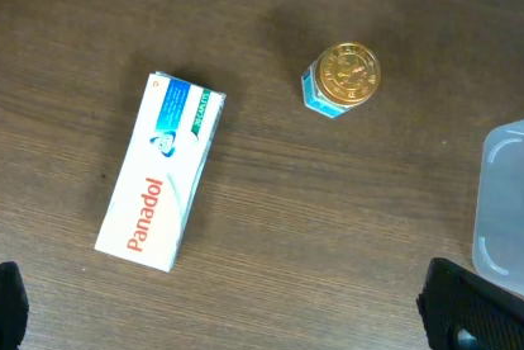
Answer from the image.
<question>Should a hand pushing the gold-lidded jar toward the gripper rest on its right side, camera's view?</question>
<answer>yes</answer>
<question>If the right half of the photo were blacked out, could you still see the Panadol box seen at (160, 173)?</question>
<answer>yes</answer>
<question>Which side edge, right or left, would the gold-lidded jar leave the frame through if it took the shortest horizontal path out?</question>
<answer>right</answer>
